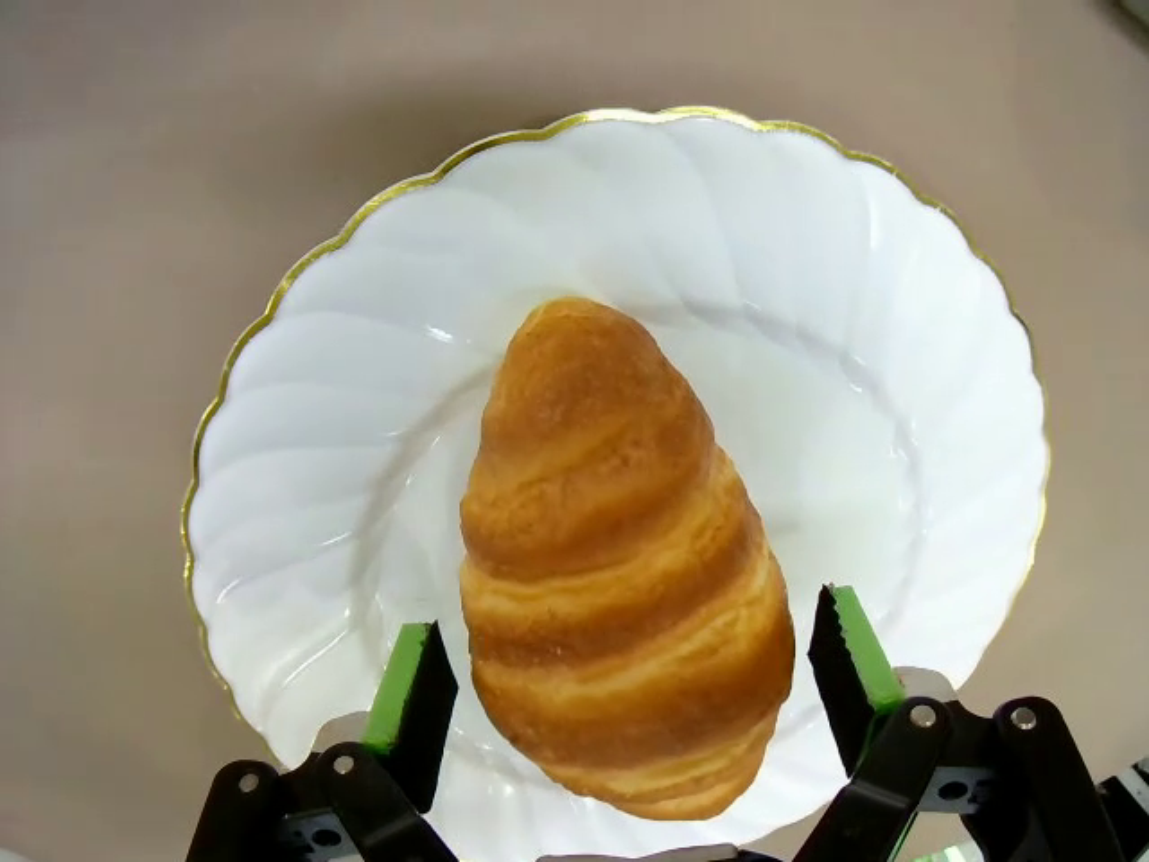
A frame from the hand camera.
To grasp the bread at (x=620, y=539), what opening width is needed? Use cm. 6
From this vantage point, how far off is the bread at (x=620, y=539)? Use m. 0.11
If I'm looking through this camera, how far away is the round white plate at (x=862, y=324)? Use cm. 13
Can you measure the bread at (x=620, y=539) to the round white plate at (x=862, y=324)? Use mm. 70
